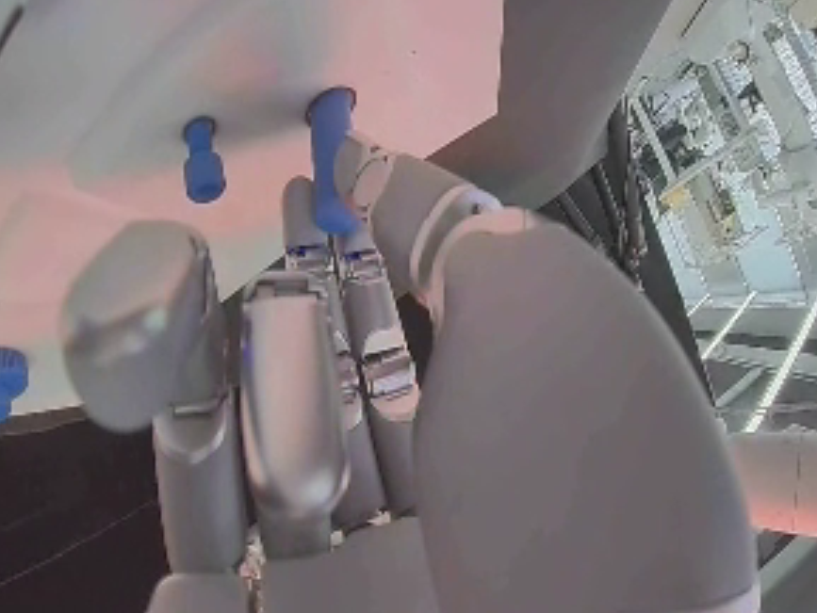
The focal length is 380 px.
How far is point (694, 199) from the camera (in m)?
2.847
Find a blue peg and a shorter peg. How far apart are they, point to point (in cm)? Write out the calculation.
Blue peg: pixel (323, 131), depth ≈ 12.6 cm
Shorter peg: pixel (202, 156), depth ≈ 9.9 cm
Offset in the image plane ≈ 3.3 cm
Depth offset = 12.6 − 9.9 = 2.7 cm
Straight-line distance = √(offset in the image plane² + depth offset²) = √(3.3² + 2.7²) = 4.3 cm
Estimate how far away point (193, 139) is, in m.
0.101
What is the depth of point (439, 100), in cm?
18.8
